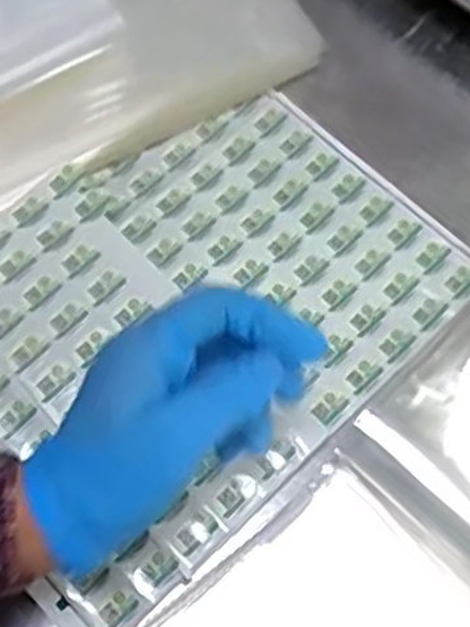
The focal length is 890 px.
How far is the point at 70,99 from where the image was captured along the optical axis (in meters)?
0.52

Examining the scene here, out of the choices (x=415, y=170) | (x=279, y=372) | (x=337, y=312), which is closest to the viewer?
(x=279, y=372)

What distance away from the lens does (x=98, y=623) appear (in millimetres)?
419

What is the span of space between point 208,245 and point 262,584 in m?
0.19

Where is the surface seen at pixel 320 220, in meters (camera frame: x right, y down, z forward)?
(0.049, -0.053, 0.525)

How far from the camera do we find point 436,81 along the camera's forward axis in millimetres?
573

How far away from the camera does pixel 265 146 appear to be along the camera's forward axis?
0.55m

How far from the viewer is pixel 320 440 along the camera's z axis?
1.516ft

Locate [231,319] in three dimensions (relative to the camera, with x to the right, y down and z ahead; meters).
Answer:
(-0.002, 0.003, 0.356)

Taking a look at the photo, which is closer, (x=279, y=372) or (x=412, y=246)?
(x=279, y=372)

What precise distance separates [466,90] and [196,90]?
0.17 meters

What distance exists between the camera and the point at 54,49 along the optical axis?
0.51m

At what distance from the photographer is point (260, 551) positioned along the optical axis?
420 millimetres

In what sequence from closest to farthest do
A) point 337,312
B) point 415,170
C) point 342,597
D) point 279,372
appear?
point 279,372, point 342,597, point 337,312, point 415,170

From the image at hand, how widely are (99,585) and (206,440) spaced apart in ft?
0.44

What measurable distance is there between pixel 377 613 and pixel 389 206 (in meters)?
0.23

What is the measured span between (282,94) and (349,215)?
0.09 m

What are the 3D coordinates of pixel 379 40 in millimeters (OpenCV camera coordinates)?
(90, -172, 583)

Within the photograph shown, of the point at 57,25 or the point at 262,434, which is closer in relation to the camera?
the point at 262,434

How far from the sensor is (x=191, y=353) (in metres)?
0.35

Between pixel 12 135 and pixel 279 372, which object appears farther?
pixel 12 135

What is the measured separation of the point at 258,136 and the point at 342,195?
0.06 metres

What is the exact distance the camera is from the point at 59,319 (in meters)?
0.46
